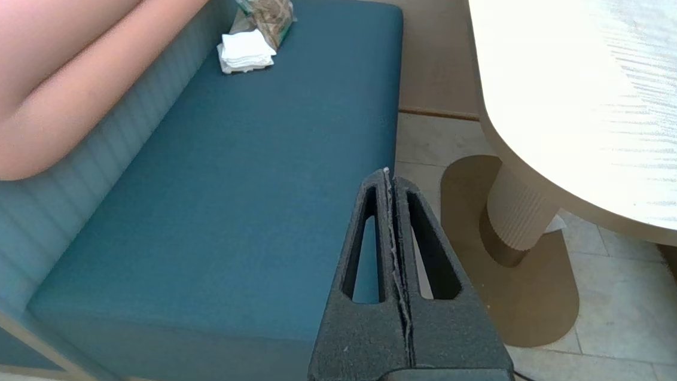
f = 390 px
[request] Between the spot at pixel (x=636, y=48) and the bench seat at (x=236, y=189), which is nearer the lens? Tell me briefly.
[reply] It looks like the spot at pixel (x=636, y=48) is nearer.
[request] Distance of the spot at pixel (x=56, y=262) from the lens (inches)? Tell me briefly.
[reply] It's about 24.2 inches away.
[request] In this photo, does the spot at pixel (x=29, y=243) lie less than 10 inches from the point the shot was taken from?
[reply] No
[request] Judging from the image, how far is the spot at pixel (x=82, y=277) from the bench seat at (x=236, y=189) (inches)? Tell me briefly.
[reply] It's about 10.8 inches.
